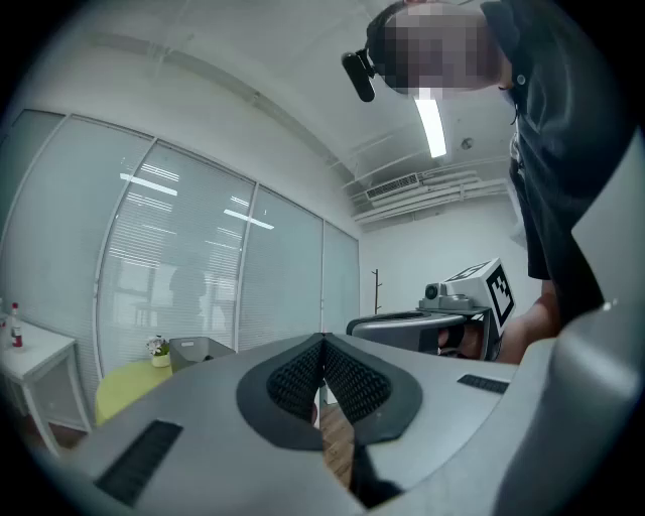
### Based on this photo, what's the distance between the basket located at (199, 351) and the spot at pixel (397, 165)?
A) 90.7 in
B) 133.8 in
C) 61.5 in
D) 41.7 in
B) 133.8 in

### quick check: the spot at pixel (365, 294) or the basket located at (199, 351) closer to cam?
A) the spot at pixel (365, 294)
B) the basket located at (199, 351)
B) the basket located at (199, 351)

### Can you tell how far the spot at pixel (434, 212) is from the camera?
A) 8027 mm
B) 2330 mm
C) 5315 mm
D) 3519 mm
B) 2330 mm

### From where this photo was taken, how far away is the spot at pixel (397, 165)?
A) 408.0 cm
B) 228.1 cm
B) 228.1 cm

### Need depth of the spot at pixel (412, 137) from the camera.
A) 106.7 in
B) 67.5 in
B) 67.5 in

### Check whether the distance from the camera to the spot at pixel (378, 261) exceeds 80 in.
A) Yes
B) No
A) Yes

